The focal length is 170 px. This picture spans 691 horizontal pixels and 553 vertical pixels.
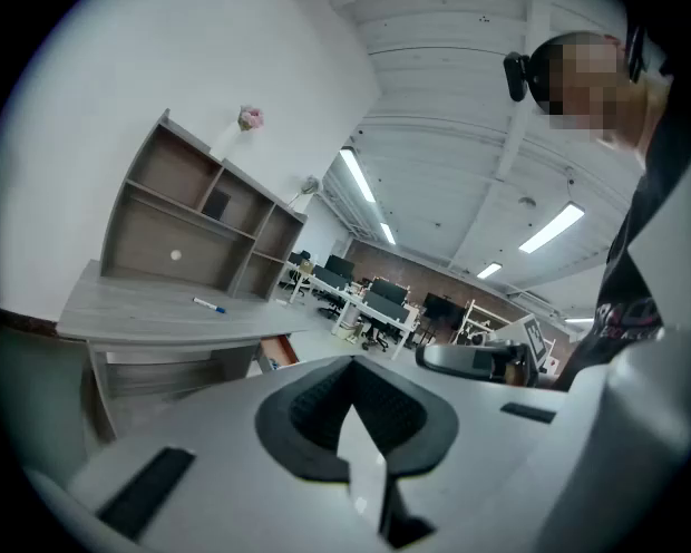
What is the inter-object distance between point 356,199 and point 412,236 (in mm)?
1821

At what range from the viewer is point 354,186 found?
329.5cm

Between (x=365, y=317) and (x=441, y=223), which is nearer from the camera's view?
(x=441, y=223)

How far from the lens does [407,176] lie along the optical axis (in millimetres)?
2311

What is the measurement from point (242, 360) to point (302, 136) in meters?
1.279

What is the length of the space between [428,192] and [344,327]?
273.0 centimetres

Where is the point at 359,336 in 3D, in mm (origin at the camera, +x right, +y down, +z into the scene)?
(270, 1170, 3178)

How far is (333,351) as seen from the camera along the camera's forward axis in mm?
2297

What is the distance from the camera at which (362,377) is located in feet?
0.306

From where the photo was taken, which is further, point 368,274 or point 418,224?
point 368,274

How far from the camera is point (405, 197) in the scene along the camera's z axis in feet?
9.455

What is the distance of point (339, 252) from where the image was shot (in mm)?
5086

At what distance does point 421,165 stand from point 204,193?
2.466m

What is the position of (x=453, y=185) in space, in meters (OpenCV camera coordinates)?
(1.531, -1.308, 1.997)

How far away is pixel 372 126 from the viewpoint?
165.9cm

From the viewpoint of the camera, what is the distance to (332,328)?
319.4cm

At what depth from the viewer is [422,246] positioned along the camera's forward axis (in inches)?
180.23

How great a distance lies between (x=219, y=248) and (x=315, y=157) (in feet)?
2.692

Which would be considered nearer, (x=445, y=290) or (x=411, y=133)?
(x=411, y=133)

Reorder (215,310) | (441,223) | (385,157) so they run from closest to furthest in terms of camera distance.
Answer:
(215,310), (385,157), (441,223)

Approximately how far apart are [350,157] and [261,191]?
5.393 ft

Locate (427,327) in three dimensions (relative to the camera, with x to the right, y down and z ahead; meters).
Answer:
(2.416, 1.500, 4.561)

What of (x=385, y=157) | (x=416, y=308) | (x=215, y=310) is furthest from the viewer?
(x=416, y=308)
